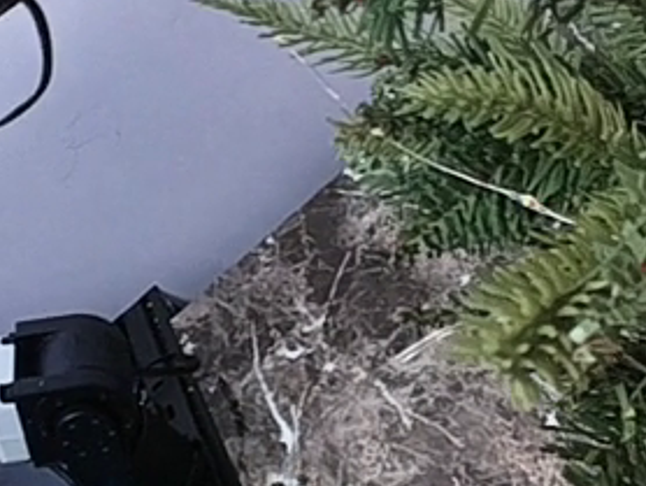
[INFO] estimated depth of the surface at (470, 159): 0.17 meters
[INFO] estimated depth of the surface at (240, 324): 0.59 meters
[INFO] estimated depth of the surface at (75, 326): 0.45 meters
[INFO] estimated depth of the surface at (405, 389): 0.47 meters
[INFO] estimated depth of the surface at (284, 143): 0.68 meters
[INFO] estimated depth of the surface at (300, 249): 0.61 meters
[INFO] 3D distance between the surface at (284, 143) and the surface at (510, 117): 0.53 meters
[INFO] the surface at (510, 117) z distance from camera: 0.15 meters
